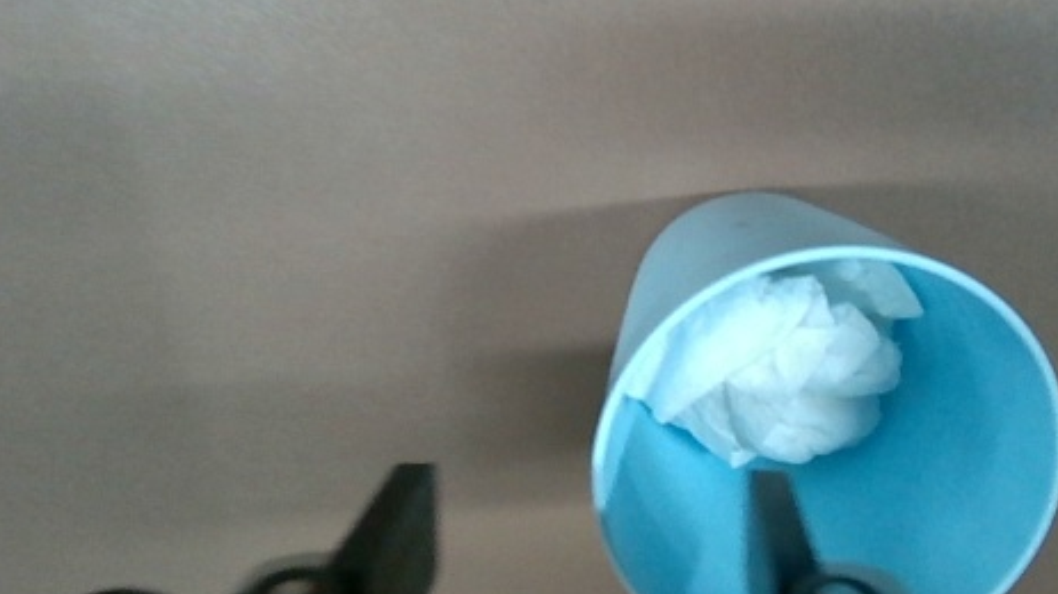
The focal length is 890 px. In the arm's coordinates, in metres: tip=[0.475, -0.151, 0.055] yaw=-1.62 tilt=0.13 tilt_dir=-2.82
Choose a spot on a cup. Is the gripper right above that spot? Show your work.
Cup: at (912, 430)
Where the gripper would land: (592, 401)
Error right in the image ≈ 0.067 m
Error up in the image ≈ 0.011 m, after correcting for the viewing angle (in raw pixels, the point is below the landing spot)
Image right, in the arm's axes = (cos(yaw), sin(yaw)) = (cos(-1.62), sin(-1.62)) = (-0.049, -0.999)
Image up, in the arm's axes = (-sin(yaw), cos(yaw)) = (0.999, -0.049)
Move = error right × image right + error up × image up = 0.067 × (-0.049, -0.999) + 0.011 × (0.999, -0.049) = (0.008, -0.067) m
Goal = tip + move = (0.475, -0.151) + (0.008, -0.067) = (0.483, -0.218) m
Length of the move = √(0.008² + (-0.067)²) = 0.067 m
Lined up (within 0.02 m)? 0.067 ≥ 0.02, so no
